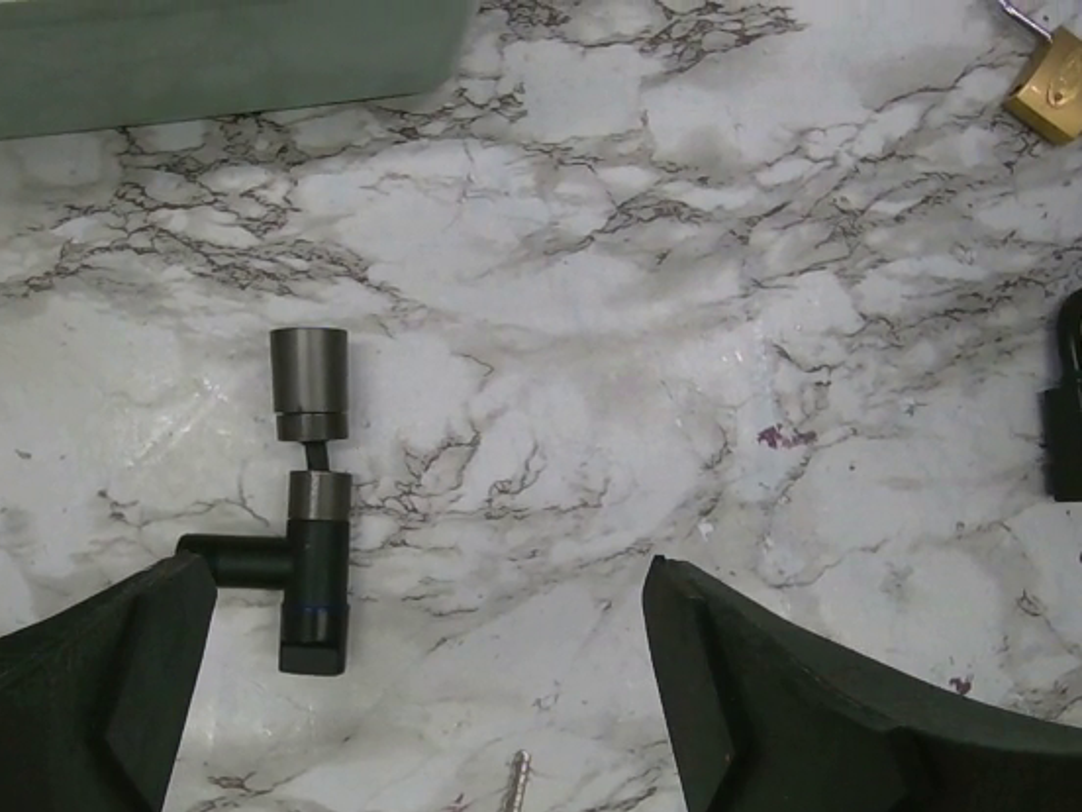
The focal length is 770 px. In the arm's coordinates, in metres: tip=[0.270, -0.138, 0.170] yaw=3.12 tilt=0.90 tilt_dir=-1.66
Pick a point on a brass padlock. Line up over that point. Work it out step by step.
Brass padlock: at (1045, 99)
Going straight down, the gripper lands at: (411, 538)
Gap right in the picture ≈ 0.260 m
Gap up in the picture ≈ 0.180 m
Picture right, in the arm's axes = (cos(yaw), sin(yaw)) = (cos(3.12), sin(3.12)) = (-1.000, 0.022)
Picture up, in the arm's axes = (-sin(yaw), cos(yaw)) = (-0.022, -1.000)
Move = gap right * picture right + gap up * picture up = 0.260 * (-1.000, 0.022) + 0.180 * (-0.022, -1.000) = (-0.264, -0.174) m
New position = tip + move = (0.270, -0.138) + (-0.264, -0.174) = (0.006, -0.312) m
Distance to move = sqrt((-0.264)^2 + (-0.174)^2) = 0.316 m
Lined up before the move (within 0.02 m)? 0.316 >= 0.02, so no
